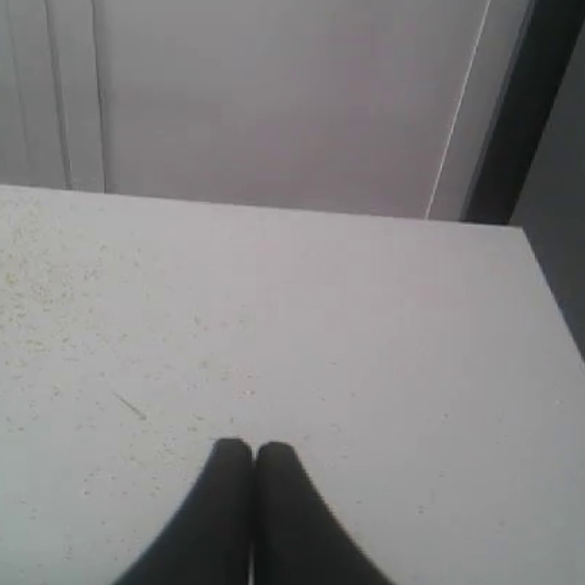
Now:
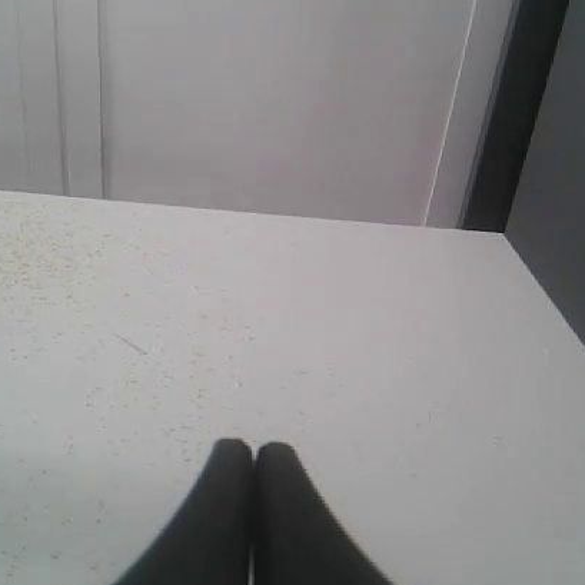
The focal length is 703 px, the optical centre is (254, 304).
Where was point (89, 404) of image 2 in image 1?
[88, 489]
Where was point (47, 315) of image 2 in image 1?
[44, 367]
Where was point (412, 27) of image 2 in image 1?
out of view
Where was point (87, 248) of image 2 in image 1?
[84, 267]
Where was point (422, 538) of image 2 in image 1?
out of view
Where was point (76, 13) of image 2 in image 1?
out of view
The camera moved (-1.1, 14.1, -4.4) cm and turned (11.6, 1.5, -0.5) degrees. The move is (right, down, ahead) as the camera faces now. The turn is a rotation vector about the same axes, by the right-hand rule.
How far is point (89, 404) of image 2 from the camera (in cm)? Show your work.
In image 1: (88, 489)
Lens distortion: small
Corrected for the turn = (88, 489) rotated by (-11.6, -1.5, 0.5) degrees = (52, 652)
Shift in y = 652 - 404 = 248 px
Pixels from centre = 652 - 304 = 348 px
Depth = (focal length * move down - pixels from centre * move ahead) / shift = (703 * 14.1 - 348 * (-4.4)) / 248 = (9912.3 - (-1531.2)) / 248 = 11443.5 / 248 = 46.1 cm
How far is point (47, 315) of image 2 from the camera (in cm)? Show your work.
In image 1: (44, 367)
Lens distortion: small
Corrected for the turn = (44, 367) rotated by (-11.6, -1.5, 0.5) degrees = (14, 514)
Shift in y = 514 - 315 = 199 px
Pixels from centre = 514 - 304 = 210 px
Depth = (focal length * move down - pixels from centre * move ahead) / shift = (703 * 14.1 - 210 * (-4.4)) / 199 = (9912.3 - (-924)) / 199 = 10836.3 / 199 = 54.5 cm
